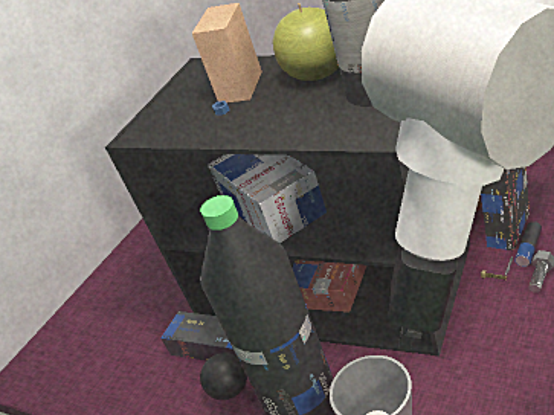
The photo places the box @ x=270, y=191 at a depth of 79.1 centimeters.
The spot at x=402, y=312 and the spot at x=392, y=406 sit about 27.1 centimeters from each other.
Measured in 3D, the distance from the ball @ x=223, y=377 to the box @ x=270, y=191 is 23.0 centimeters.
The estimated depth of the spot at x=38, y=279 from the camera is 106.0 centimeters.
